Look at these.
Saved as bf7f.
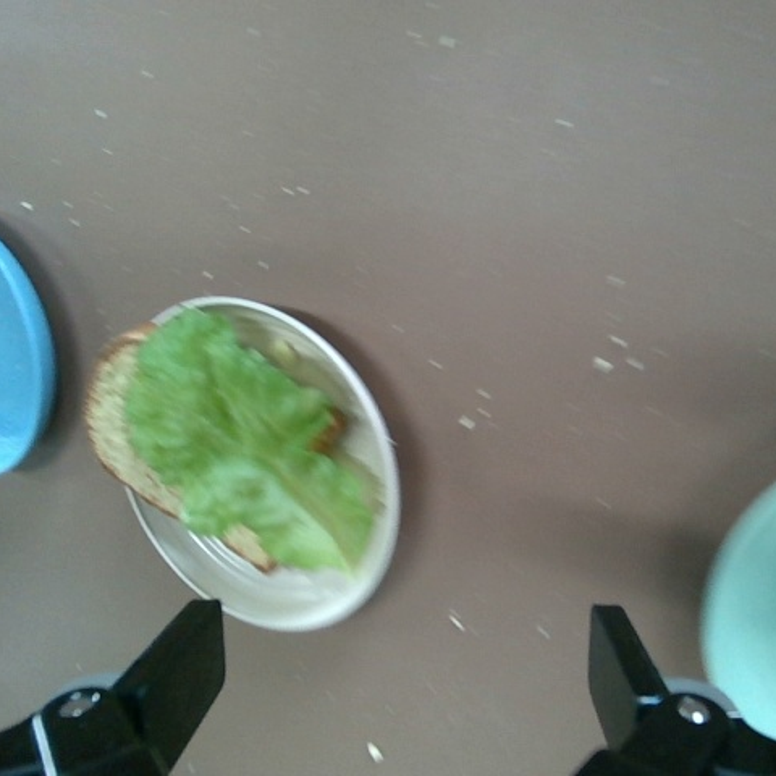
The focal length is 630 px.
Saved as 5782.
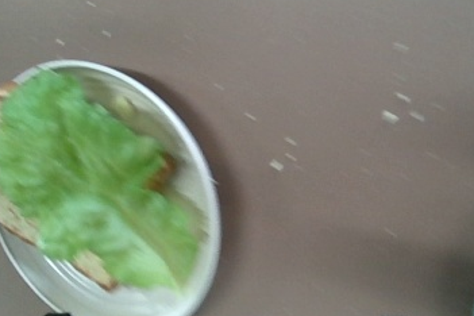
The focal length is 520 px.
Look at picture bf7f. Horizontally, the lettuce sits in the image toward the left.
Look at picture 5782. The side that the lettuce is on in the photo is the left.
